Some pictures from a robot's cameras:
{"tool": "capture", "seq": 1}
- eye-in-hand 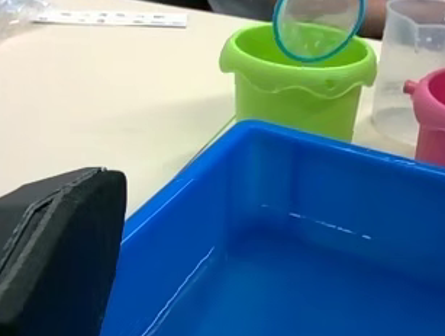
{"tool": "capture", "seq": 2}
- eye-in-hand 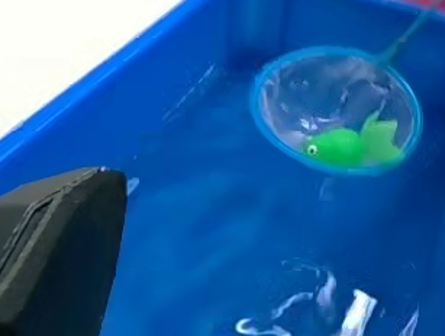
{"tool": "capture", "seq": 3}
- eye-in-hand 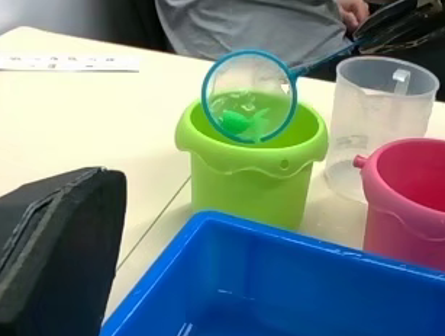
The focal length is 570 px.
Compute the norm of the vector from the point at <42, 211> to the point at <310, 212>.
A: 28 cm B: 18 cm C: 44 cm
C

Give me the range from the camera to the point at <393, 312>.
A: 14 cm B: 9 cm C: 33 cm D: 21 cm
C

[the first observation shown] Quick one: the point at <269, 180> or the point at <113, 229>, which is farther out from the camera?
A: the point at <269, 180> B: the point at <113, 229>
A

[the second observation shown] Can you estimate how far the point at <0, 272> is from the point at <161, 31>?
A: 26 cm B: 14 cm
A

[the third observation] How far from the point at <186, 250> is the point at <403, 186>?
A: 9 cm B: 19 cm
B

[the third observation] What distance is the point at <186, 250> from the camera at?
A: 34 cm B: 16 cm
A

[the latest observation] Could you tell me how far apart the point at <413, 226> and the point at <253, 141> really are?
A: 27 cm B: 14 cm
B

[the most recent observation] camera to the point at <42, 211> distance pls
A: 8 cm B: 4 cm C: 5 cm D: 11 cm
A

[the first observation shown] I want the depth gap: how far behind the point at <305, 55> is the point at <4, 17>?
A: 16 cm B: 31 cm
B

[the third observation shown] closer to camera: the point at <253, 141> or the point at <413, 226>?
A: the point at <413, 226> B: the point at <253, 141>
A

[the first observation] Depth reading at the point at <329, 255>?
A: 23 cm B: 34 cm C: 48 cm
B

